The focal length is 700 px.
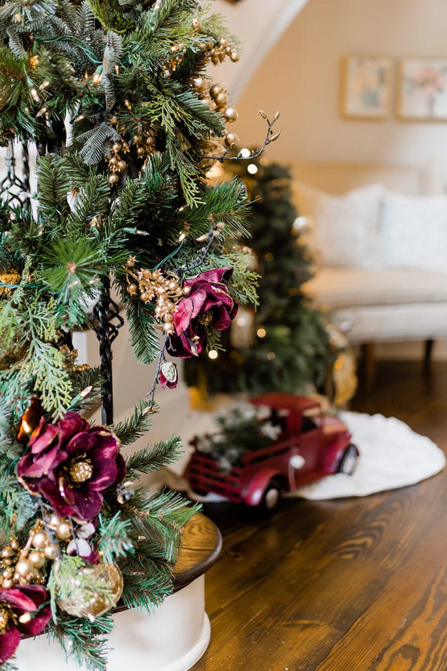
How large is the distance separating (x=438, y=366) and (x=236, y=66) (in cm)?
236

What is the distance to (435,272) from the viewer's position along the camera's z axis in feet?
12.3

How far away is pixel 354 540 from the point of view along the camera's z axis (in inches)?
73.0

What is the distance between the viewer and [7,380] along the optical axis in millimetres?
1049

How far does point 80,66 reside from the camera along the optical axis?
110cm

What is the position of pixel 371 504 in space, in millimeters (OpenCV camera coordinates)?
(442, 504, 2093)

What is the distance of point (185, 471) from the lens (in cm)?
213

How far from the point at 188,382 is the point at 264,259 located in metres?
0.58

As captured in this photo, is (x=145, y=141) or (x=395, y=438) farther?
(x=395, y=438)

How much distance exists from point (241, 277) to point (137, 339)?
202 millimetres

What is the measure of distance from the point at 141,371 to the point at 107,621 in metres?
1.05

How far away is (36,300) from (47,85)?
1.05 feet

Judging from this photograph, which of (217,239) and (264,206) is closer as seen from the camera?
(217,239)

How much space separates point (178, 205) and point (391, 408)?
2104 mm

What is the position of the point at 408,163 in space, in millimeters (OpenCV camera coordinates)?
(1162, -1076, 4379)

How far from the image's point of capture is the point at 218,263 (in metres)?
1.15

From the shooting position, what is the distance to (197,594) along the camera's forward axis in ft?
4.36

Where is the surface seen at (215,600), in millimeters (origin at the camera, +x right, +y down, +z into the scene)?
(-17, 586, 1551)

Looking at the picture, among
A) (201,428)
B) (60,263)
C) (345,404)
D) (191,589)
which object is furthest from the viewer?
(345,404)

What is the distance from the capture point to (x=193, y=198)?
1.11 metres

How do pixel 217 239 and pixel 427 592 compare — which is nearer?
pixel 217 239

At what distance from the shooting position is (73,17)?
3.46 ft

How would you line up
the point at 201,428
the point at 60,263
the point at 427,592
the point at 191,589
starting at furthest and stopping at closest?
the point at 201,428, the point at 427,592, the point at 191,589, the point at 60,263
